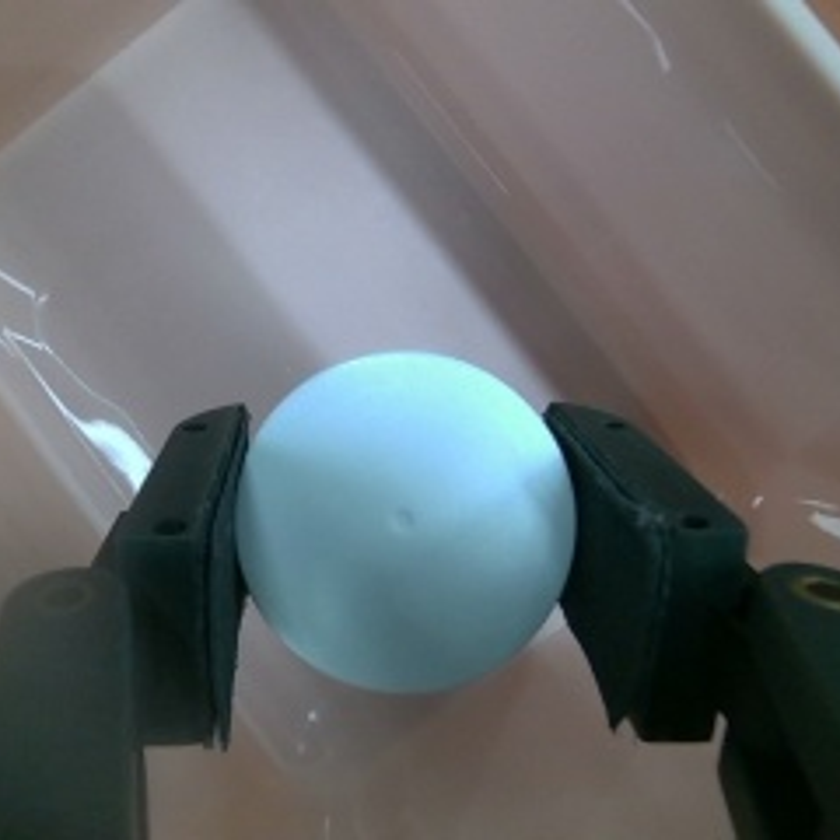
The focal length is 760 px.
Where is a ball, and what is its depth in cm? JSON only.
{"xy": [404, 498], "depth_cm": 8.6}
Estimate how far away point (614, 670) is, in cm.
8.0
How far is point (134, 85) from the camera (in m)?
0.214
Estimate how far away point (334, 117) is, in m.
0.211
